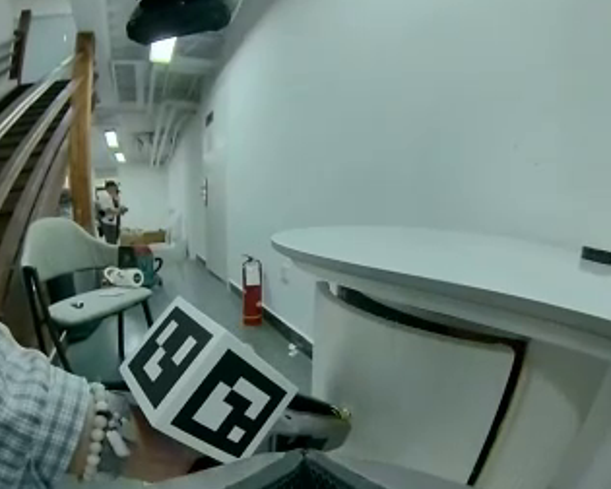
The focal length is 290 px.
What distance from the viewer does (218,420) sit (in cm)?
13.8

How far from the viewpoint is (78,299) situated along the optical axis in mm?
1035

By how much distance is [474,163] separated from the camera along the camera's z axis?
2.350 ft

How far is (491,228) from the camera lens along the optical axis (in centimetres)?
66.9

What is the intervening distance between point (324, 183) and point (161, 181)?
14.884 ft

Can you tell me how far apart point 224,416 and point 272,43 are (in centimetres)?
222.5

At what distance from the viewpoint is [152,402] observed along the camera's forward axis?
129mm

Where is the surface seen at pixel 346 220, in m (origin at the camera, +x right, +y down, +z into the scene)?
(0.167, -0.102, 1.218)

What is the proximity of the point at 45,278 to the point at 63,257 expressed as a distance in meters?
0.133

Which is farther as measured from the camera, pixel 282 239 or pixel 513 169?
pixel 513 169

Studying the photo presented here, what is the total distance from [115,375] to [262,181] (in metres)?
1.493

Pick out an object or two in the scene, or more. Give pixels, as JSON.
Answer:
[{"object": "drawer", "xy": [418, 373]}]

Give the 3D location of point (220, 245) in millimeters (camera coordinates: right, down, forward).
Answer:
(-949, -7, 3236)

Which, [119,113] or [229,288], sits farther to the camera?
[119,113]

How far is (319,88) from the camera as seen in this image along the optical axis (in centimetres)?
136.9

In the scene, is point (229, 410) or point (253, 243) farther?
point (253, 243)

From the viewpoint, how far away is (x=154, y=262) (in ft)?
10.510

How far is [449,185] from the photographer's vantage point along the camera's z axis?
787 mm
